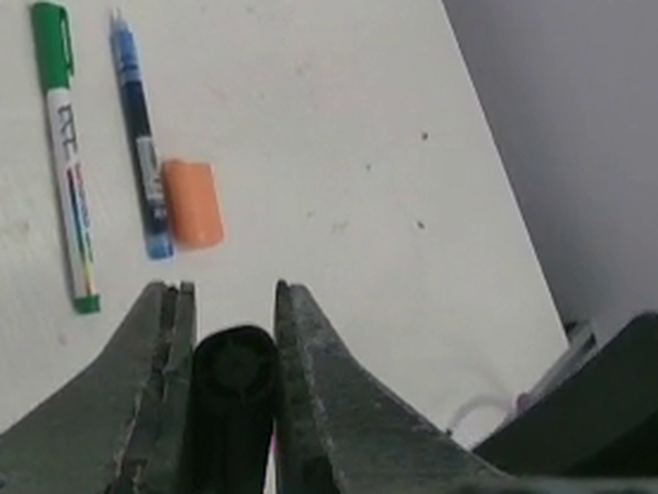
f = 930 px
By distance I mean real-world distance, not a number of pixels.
How far is the spot at pixel (369,447) from the spot at pixel (469,1)? Roughly is fine. Reply in plain English.
Answer:
The distance from the spot at pixel (369,447) to the spot at pixel (469,1) is 67 centimeters.
distance from camera to the spot at pixel (124,200)? Roughly is fine. Reply in plain English.
Answer:
The spot at pixel (124,200) appears at a camera distance of 42 centimeters.
Which has the lower depth value, the spot at pixel (511,165) or the spot at pixel (369,447)? Reply in plain English.
Answer:
Between the spot at pixel (369,447) and the spot at pixel (511,165), the nearer to the camera turns out to be the spot at pixel (369,447).
